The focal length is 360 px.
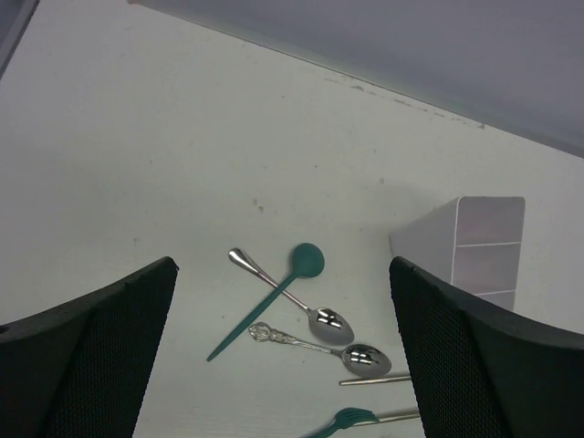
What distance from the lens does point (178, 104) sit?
0.438m

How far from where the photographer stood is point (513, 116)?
623 millimetres

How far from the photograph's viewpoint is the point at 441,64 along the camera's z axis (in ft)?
1.788

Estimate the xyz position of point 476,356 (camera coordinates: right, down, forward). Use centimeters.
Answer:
(4.0, 3.0, 7.9)

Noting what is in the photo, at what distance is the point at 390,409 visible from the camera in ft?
1.338

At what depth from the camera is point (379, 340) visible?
1.405 ft

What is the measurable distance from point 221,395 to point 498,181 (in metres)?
0.516

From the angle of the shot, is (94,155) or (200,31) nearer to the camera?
(94,155)

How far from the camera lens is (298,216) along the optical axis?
443 mm

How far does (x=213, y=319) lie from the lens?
37.8cm

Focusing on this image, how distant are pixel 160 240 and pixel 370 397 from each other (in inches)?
11.60

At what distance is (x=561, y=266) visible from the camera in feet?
1.837

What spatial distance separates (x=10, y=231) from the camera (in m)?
0.344

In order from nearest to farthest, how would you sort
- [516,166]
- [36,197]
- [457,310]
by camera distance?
1. [457,310]
2. [36,197]
3. [516,166]

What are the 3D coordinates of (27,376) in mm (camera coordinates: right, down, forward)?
(-53, 30, 69)

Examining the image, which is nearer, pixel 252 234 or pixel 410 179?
pixel 252 234

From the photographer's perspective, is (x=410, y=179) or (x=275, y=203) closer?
(x=275, y=203)

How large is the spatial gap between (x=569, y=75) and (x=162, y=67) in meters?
0.588

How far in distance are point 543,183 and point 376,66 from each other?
35.0 cm

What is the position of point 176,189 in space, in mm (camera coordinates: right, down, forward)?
(-139, -37, 407)

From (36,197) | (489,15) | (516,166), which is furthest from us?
(516,166)

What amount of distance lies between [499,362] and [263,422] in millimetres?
350

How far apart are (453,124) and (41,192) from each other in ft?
1.891
